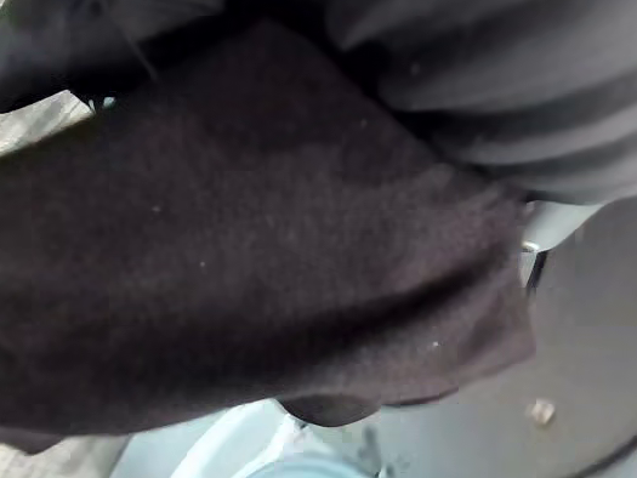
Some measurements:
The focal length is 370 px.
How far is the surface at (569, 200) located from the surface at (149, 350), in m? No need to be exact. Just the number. 0.09
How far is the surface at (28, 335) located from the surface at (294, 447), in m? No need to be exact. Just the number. 0.33
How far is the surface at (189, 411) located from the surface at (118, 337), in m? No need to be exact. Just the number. 0.02
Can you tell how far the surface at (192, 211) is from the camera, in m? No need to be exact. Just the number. 0.07
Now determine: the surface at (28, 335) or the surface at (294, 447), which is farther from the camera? surface at (294, 447)
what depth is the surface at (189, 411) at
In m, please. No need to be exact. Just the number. 0.07
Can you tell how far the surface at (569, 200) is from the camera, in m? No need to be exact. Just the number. 0.07
